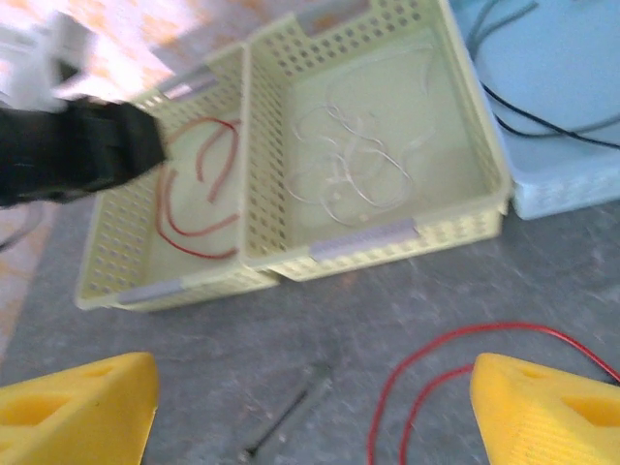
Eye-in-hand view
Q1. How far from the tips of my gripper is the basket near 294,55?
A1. around 436 mm

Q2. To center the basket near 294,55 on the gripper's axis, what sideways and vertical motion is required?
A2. left by 24 mm; up by 62 mm

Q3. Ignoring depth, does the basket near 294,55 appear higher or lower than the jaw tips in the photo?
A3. higher

